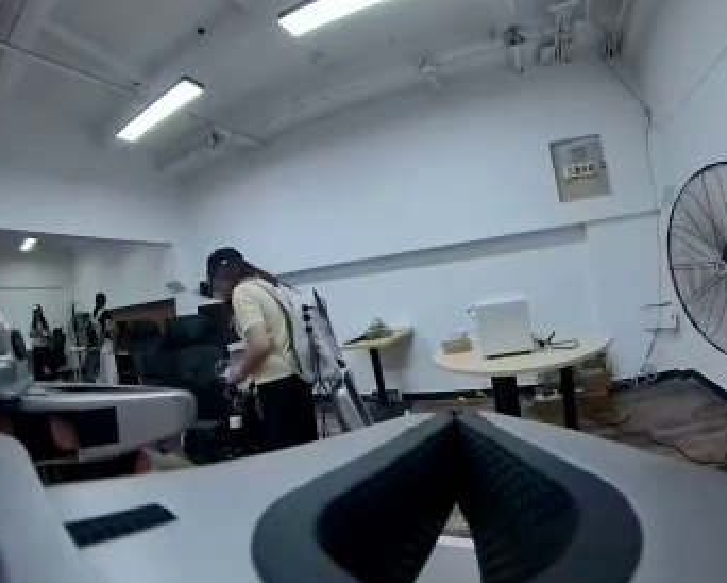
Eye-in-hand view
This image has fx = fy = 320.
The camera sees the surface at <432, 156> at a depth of 288.7 centimetres.
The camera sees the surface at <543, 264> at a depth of 253.6 centimetres.
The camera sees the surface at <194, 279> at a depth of 486.2 centimetres.
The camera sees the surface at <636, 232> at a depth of 202.7 centimetres.
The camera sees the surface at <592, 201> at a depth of 219.3 centimetres.
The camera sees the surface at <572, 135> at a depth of 220.3 centimetres.
